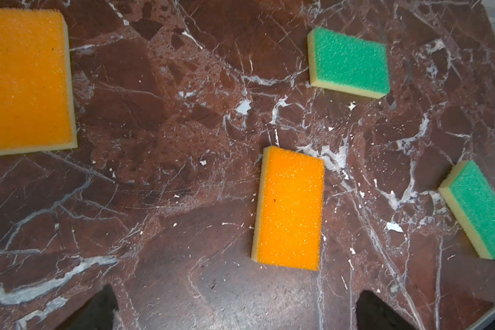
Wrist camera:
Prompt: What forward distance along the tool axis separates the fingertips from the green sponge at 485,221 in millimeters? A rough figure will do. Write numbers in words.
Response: Two hundred fifteen millimetres

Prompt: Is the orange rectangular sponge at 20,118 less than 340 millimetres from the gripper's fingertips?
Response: Yes

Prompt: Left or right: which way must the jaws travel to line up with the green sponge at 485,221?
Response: Right

